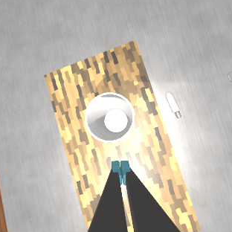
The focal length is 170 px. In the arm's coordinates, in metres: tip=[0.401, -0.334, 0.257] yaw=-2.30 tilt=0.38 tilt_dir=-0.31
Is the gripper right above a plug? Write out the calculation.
Plug: at (173, 105)
Spot straight below the gripper: (129, 142)
Error right in the picture: about 0.095 m
Error up in the picture: about 0.075 m
Picture right, in the arm's axes = (cos(yaw), sin(yaw)) = (cos(-2.30), sin(-2.30)) = (-0.666, -0.746)
Picture up, in the arm's axes = (-sin(yaw), cos(yaw)) = (0.746, -0.666)
Move = error right * picture right + error up * picture up = 0.095 * (-0.666, -0.746) + 0.075 * (0.746, -0.666) = (-0.007, -0.121) m
Goal = tip + move = (0.401, -0.334) + (-0.007, -0.121) = (0.394, -0.455) m
Length of the move = sqrt((-0.007)^2 + (-0.121)^2) = 0.121 m
Lined up (within 0.02 m)? 0.121 >= 0.02, so no
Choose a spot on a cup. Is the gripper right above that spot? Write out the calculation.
Cup: at (109, 117)
Spot straight below the gripper: (129, 142)
Error right in the picture: about -0.039 m
Error up in the picture: about 0.056 m
Picture right, in the arm's axes = (cos(yaw), sin(yaw)) = (cos(-2.30), sin(-2.30)) = (-0.666, -0.746)
Picture up, in the arm's axes = (-sin(yaw), cos(yaw)) = (0.746, -0.666)
Move = error right * picture right + error up * picture up = -0.039 * (-0.666, -0.746) + 0.056 * (0.746, -0.666) = (0.068, -0.008) m
Goal = tip + move = (0.401, -0.334) + (0.068, -0.008) = (0.469, -0.342) m
Length of the move = sqrt(0.068^2 + (-0.008)^2) = 0.068 m
Lined up (within 0.02 m)? 0.068 >= 0.02, so no
